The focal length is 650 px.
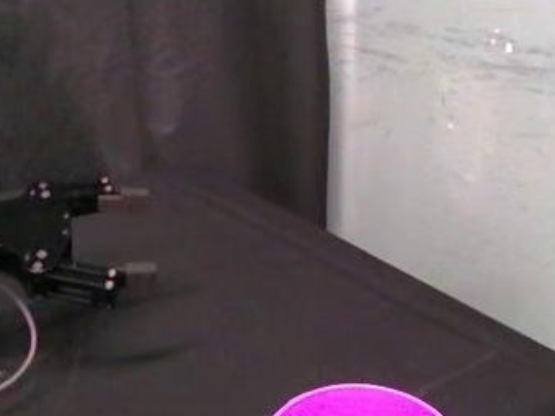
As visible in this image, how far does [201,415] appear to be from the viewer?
404mm

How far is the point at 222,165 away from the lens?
3.217 ft

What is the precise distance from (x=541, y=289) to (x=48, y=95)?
66.8 centimetres

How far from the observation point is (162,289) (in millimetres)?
574

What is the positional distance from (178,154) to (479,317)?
55.0 cm

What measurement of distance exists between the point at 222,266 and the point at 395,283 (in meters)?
0.166

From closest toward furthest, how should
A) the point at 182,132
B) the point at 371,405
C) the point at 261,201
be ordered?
1. the point at 371,405
2. the point at 261,201
3. the point at 182,132

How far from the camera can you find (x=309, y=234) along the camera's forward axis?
697 mm

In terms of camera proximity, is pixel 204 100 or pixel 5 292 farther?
pixel 204 100

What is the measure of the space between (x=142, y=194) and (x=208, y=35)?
1.666 ft

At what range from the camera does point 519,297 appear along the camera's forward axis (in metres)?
0.835

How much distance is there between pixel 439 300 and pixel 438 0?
0.494m

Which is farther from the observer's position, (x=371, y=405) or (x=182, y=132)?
(x=182, y=132)

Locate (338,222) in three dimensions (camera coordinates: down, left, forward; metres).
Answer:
(0.028, -0.113, 1.179)

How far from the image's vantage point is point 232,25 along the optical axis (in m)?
0.926

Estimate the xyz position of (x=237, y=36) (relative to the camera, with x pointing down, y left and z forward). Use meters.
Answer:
(-0.240, 0.055, 0.935)

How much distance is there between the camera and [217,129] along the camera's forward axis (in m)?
0.961

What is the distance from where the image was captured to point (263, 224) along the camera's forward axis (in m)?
0.725

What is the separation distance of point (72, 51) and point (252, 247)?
1.201 ft

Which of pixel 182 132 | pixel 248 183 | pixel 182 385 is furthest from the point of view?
pixel 248 183

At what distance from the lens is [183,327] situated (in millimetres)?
511

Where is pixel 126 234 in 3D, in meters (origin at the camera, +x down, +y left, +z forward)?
(0.029, 0.161, 0.698)
